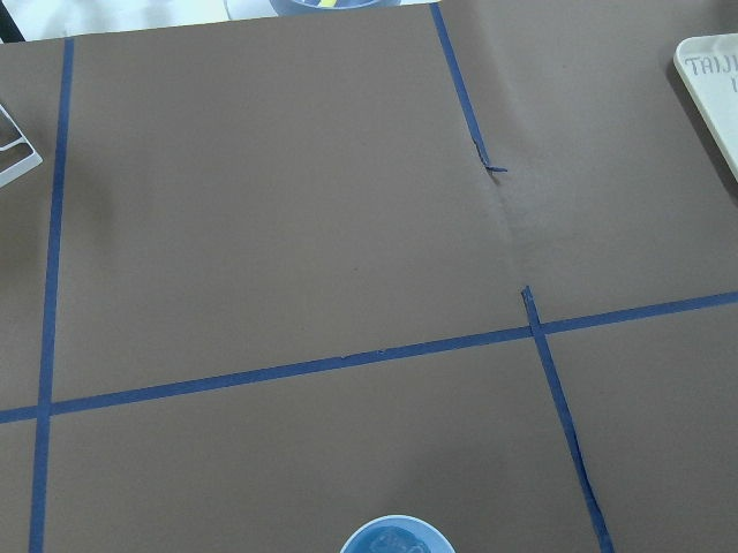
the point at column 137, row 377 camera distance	426 millimeters
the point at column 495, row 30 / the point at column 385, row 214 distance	268 millimeters
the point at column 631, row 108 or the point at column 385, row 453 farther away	The point at column 631, row 108
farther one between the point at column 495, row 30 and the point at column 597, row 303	The point at column 495, row 30
